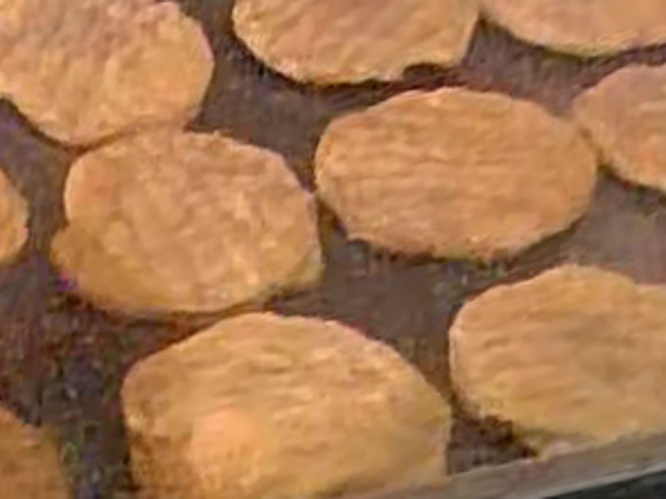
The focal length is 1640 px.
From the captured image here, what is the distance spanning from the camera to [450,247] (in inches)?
24.00

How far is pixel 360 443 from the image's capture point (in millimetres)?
492

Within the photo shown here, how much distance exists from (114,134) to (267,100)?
6.8cm

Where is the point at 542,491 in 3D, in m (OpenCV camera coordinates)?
(0.060, 0.069, 0.471)

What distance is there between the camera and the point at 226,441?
1.628ft

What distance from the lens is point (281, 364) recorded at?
527 mm

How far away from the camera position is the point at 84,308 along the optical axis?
568 millimetres

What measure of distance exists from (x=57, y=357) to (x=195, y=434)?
0.070 m

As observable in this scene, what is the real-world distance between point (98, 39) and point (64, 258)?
0.436 ft

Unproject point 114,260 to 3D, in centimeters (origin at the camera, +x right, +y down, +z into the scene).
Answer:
(-7.8, 0.4, 58.1)

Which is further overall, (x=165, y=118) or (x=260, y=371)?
(x=165, y=118)

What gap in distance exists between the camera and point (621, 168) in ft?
2.126

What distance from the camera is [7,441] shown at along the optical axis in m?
0.502

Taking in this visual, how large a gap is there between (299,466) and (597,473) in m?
0.087

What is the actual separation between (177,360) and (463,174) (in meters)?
0.154

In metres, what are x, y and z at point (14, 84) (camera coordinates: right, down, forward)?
(-0.127, -0.066, 0.646)

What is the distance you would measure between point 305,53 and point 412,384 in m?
0.220

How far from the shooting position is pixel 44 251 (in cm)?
58.0

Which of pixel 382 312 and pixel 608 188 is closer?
pixel 382 312

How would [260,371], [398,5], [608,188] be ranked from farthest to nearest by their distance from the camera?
1. [398,5]
2. [608,188]
3. [260,371]

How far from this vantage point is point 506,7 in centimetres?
72.9

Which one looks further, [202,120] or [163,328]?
[202,120]

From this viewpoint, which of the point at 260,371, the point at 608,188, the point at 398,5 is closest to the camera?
the point at 260,371
